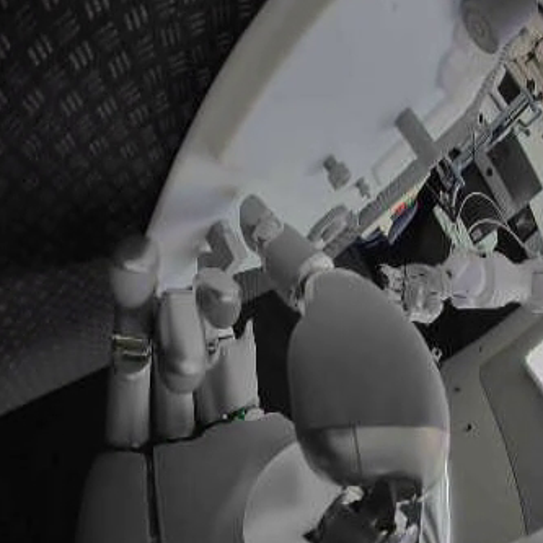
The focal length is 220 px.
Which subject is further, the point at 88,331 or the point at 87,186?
the point at 88,331

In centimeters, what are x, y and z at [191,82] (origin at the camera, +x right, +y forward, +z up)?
(-2.7, 6.4, 5.4)

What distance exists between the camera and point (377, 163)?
0.225 metres

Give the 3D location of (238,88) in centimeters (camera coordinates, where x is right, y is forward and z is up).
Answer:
(-1.0, 6.3, 4.9)

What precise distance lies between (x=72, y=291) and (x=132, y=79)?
98 mm

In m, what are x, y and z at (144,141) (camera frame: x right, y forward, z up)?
(-0.047, 0.069, 0.040)

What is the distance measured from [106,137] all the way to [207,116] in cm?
3.6

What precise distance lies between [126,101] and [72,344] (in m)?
0.157

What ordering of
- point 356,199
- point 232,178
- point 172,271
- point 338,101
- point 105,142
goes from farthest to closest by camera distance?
point 356,199
point 172,271
point 232,178
point 338,101
point 105,142

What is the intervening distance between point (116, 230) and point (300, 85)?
95mm

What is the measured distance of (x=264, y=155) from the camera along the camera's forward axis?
8.8 cm

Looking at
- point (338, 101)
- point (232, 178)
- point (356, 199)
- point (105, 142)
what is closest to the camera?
point (105, 142)

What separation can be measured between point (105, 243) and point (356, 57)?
129 mm

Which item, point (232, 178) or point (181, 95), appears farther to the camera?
point (232, 178)

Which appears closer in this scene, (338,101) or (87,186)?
(87,186)

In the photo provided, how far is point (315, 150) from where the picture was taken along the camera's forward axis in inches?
4.27

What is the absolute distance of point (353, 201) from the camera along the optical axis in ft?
1.003

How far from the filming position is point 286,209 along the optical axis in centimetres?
18.1

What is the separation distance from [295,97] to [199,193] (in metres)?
0.058

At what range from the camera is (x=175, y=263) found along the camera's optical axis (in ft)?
0.452

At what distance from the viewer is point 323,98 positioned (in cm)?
7.8

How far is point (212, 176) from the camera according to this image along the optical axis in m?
0.098

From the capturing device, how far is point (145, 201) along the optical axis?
9.1cm
